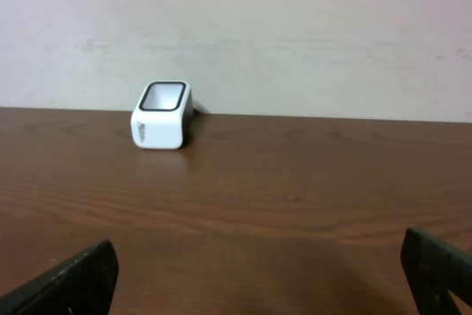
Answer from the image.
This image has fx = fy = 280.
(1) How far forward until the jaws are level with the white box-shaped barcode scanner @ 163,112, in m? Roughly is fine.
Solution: 0.38 meters
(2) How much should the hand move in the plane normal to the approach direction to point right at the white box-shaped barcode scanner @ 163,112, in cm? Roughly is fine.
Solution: left 15 centimeters; down 6 centimeters
